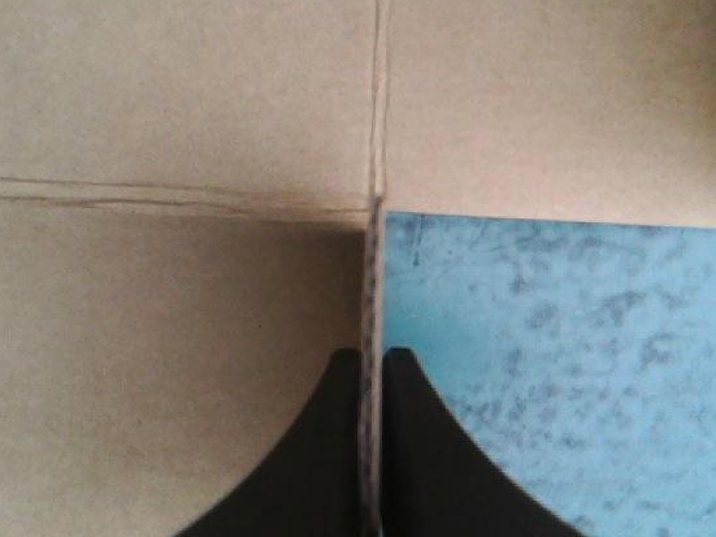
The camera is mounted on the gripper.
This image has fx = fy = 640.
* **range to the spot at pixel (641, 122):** 165 mm.
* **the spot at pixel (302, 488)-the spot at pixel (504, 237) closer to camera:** The spot at pixel (302, 488).
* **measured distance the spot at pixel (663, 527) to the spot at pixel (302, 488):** 142 mm.
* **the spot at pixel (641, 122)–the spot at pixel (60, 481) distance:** 166 mm.
